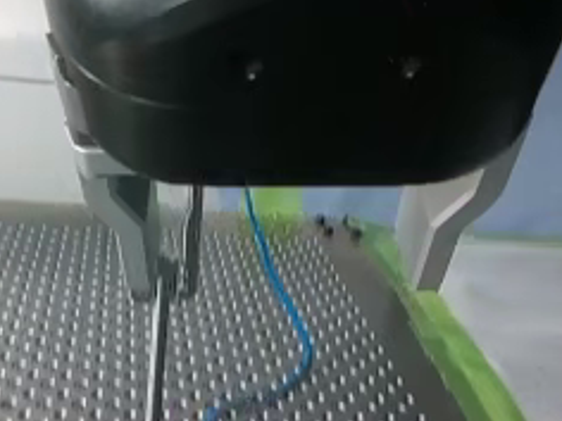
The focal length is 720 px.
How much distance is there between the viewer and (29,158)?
3.750ft

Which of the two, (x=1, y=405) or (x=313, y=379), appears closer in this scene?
(x=1, y=405)

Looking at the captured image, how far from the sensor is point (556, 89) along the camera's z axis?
110.1 cm

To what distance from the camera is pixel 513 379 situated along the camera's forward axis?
1.716 feet

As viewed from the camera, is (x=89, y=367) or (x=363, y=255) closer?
(x=89, y=367)

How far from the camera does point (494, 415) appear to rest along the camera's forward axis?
473 mm

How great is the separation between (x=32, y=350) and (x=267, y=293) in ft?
0.66

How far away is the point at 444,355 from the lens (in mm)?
536

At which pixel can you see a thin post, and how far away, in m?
(155,379), 0.349 m

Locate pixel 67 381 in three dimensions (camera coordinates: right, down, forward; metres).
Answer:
(-0.132, 0.107, 0.437)

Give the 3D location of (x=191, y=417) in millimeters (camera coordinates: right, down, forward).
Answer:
(-53, 123, 422)

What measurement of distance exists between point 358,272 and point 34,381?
32.0cm

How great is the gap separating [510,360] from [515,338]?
41mm

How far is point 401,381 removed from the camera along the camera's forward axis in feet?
1.62

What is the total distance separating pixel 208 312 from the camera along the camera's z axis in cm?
54.4

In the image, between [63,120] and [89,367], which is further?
[63,120]

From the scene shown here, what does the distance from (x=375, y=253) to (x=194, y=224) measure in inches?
15.94

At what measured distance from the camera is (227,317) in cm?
54.3

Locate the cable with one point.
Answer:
[306,350]
